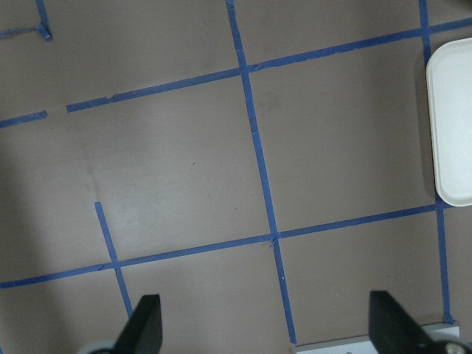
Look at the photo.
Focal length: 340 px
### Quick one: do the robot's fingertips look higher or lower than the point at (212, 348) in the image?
Higher

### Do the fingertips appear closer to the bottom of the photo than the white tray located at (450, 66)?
Yes

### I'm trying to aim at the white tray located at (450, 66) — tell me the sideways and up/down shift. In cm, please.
Right by 26.5 cm; up by 17.7 cm

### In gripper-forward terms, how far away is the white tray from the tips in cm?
About 30.0 cm

